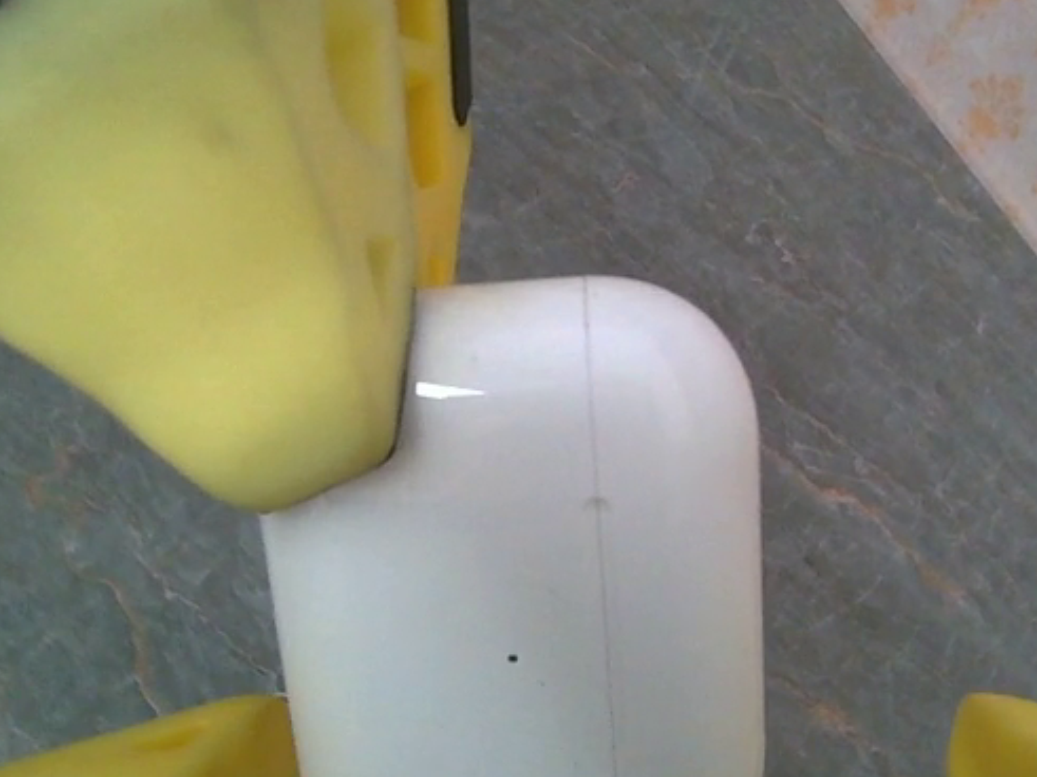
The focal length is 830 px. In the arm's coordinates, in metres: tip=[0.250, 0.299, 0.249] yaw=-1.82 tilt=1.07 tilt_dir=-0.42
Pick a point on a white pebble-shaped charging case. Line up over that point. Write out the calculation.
White pebble-shaped charging case: pixel (520, 613)
Where the gripper would land: (624, 736)
Error right in the picture ≈ -0.018 m
Error up in the picture ≈ 0.002 m
Picture right, in the arm's axes = (cos(yaw), sin(yaw)) = (cos(-1.82), sin(-1.82)) = (-0.247, -0.969)
Picture up, in the arm's axes = (-sin(yaw), cos(yaw)) = (0.969, -0.247)
Move = error right × picture right + error up × picture up = -0.018 × (-0.247, -0.969) + 0.002 × (0.969, -0.247) = (0.006, 0.017) m
New position = tip + move = (0.250, 0.299) + (0.006, 0.017) = (0.256, 0.316) m
Distance to move = √(0.006² + 0.017²) = 0.018 m
Lined up already (within 0.02 m)? 0.018 < 0.02, so yes
